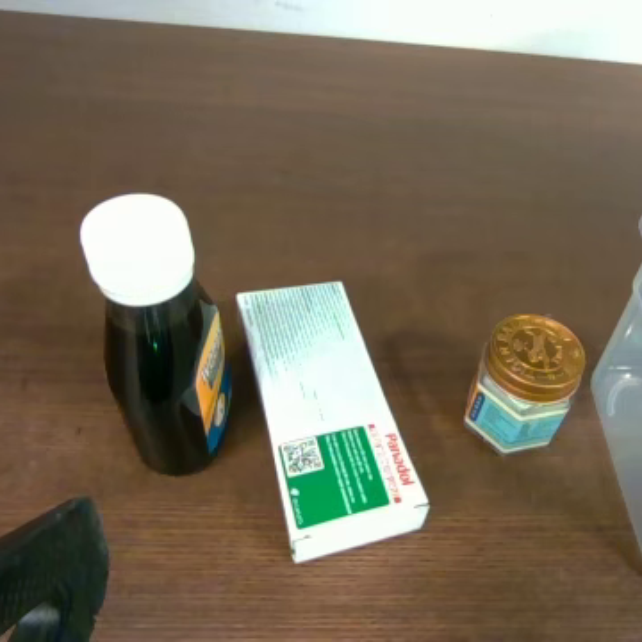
If the small gold-lidded jar at pixel (534, 359) were stacked directly on top of the white cap at pixel (132, 230), which way would the small gold-lidded jar at pixel (534, 359) have to shift sideways in the image: right or left? Answer in JSON.
Answer:
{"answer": "left"}
Does a leftward nudge carry the small gold-lidded jar at pixel (534, 359) away from the centre or toward the centre of the image? Answer in JSON.
Answer:
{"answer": "toward the centre"}
